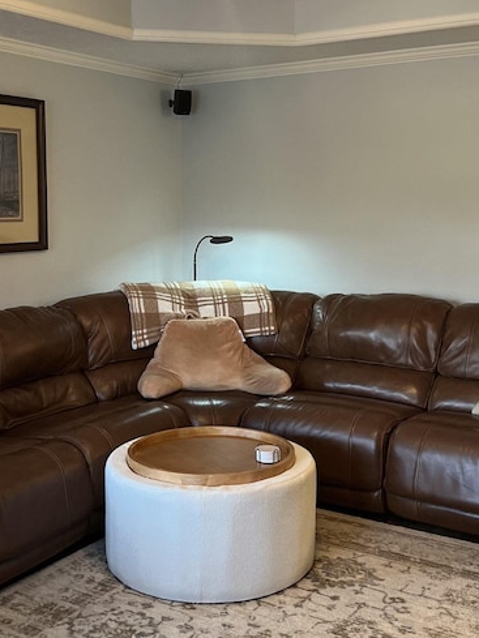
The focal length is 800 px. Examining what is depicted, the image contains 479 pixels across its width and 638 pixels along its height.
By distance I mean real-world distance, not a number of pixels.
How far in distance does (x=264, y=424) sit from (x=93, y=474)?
0.97 m

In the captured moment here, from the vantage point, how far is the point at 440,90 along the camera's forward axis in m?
4.47

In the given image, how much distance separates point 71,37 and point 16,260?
4.02 ft

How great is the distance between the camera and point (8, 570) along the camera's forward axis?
9.86 feet

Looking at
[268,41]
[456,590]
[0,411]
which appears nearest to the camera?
[456,590]

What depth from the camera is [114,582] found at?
309cm

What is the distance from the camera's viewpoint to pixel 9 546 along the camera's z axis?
2.97m

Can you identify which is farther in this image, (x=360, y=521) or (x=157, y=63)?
(x=157, y=63)

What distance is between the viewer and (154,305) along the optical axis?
4519 mm

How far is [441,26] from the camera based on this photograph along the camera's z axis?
392 centimetres

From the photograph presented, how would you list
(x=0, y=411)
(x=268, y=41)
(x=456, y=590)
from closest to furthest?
(x=456, y=590)
(x=0, y=411)
(x=268, y=41)

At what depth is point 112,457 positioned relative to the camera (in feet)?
10.5

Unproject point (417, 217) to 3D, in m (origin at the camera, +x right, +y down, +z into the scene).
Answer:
(1.03, -0.60, 4.65)

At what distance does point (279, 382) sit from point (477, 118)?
1822 mm

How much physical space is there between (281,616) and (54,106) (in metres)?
3.02

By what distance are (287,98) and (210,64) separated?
528 millimetres

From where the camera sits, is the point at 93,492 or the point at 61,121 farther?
the point at 61,121

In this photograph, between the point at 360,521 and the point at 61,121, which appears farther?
the point at 61,121

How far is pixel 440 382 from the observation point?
4.12m

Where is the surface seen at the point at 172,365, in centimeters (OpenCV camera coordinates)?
(-36, 25, 430)

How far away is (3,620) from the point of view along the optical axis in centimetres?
280

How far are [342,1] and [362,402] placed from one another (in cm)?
211

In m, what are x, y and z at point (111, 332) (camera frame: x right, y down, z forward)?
(-0.70, 0.07, 4.33)
